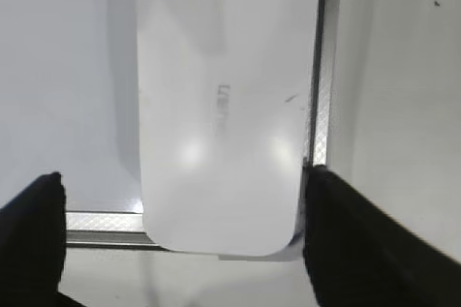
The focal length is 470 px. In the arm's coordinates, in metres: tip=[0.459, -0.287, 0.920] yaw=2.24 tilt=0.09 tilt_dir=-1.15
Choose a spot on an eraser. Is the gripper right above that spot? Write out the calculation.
Eraser: at (224, 82)
Going straight down, the gripper lands at: (193, 115)
Error right in the picture ≈ 0.011 m
Error up in the picture ≈ 0.012 m
Picture right, in the arm's axes = (cos(yaw), sin(yaw)) = (cos(2.24), sin(2.24)) = (-0.620, 0.784)
Picture up, in the arm's axes = (-sin(yaw), cos(yaw)) = (-0.784, -0.620)
Move = error right × picture right + error up × picture up = 0.011 × (-0.620, 0.784) + 0.012 × (-0.784, -0.620) = (-0.016, 0.001) m
Goal = tip + move = (0.459, -0.287) + (-0.016, 0.001) = (0.443, -0.286) m
Length of the move = √((-0.016)² + 0.001²) = 0.016 m
Lined up (within 0.02 m)? 0.016 < 0.02, so yes
